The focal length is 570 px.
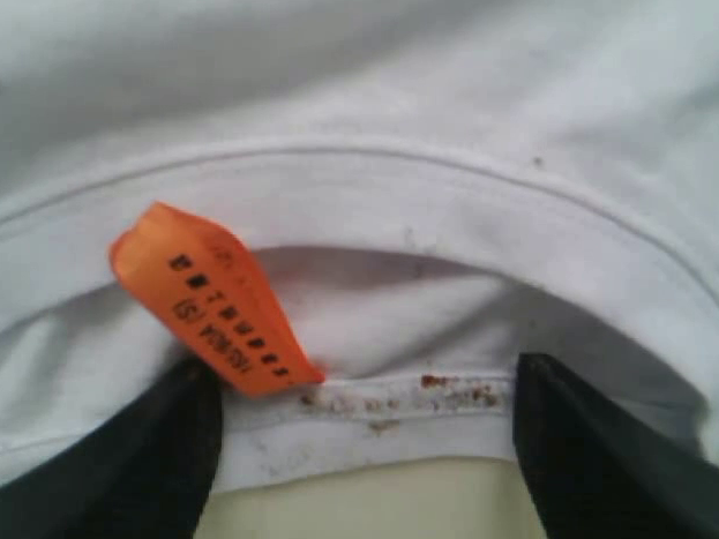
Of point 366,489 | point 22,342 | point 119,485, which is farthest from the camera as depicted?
point 366,489

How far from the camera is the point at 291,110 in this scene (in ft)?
0.301

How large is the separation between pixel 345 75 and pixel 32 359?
75 mm

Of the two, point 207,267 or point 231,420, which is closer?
point 207,267

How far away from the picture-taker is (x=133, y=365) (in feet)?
0.355

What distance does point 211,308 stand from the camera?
93mm

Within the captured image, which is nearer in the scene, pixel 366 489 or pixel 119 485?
pixel 119 485

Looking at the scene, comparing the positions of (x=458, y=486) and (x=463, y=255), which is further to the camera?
(x=458, y=486)

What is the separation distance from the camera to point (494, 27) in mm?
91

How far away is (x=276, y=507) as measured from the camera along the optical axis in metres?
0.129

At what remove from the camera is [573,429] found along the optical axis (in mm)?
92

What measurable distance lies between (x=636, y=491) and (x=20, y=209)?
9.9cm

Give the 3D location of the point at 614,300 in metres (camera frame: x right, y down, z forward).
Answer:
(0.042, 0.005, 0.095)

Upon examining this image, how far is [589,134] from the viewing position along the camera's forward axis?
91mm

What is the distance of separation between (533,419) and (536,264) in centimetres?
3.3

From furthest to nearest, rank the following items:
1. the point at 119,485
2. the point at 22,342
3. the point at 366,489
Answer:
1. the point at 366,489
2. the point at 22,342
3. the point at 119,485

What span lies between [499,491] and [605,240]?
0.068 m

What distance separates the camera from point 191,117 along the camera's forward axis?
92mm

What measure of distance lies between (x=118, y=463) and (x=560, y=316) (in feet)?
0.251

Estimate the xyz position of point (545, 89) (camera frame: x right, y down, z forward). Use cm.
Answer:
(3.1, -3.0, 9.4)

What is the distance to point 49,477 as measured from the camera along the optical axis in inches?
2.99

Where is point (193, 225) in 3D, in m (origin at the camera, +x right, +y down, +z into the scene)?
(-0.026, -0.007, 0.087)
